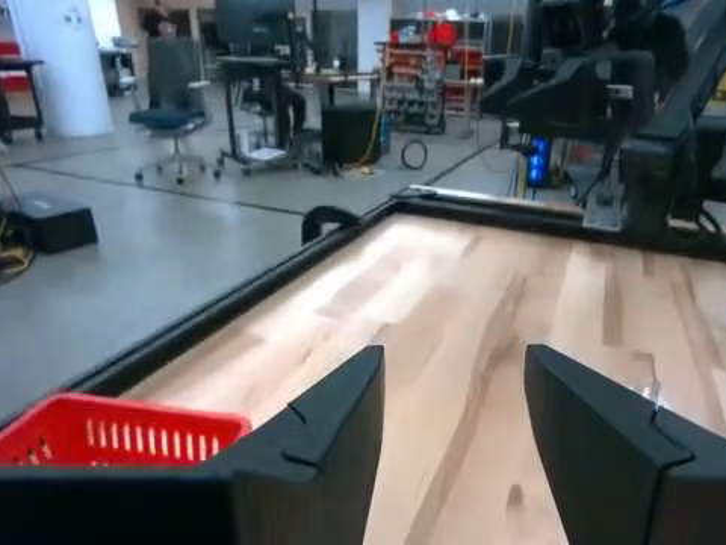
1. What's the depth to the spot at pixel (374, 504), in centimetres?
27.0 cm
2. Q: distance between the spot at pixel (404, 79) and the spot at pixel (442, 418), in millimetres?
4984 mm
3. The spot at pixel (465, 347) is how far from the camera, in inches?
16.4 in
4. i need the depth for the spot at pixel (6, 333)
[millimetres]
2113 mm
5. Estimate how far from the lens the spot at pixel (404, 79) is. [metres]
4.874 m
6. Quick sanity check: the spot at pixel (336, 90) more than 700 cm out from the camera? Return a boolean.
false
